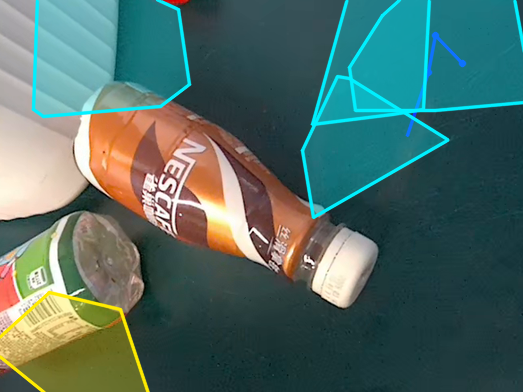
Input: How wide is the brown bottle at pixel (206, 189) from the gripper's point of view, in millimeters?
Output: approximately 50 millimeters
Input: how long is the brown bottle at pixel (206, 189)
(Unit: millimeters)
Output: approximately 162 millimeters
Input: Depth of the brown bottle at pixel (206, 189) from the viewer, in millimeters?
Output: approximately 254 millimeters
